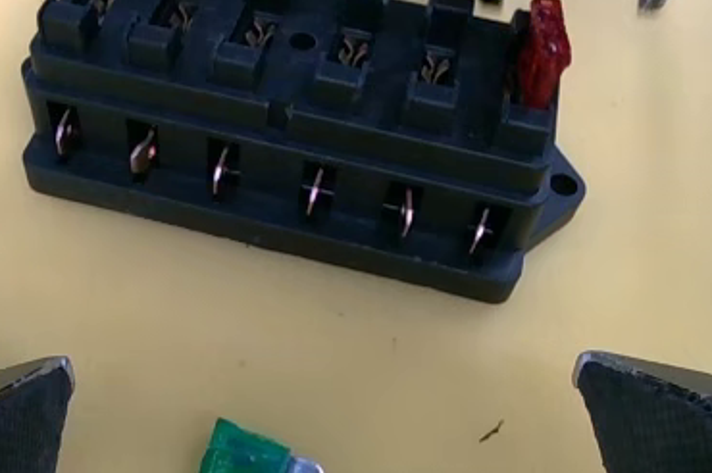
* **the black fuse box z-depth:** 124 millimetres
* **est. length of the red fuse near (x=545, y=56):** 18 millimetres
* **the red fuse near (x=545, y=56) distance from the black fuse box near (x=343, y=125):** 33 millimetres
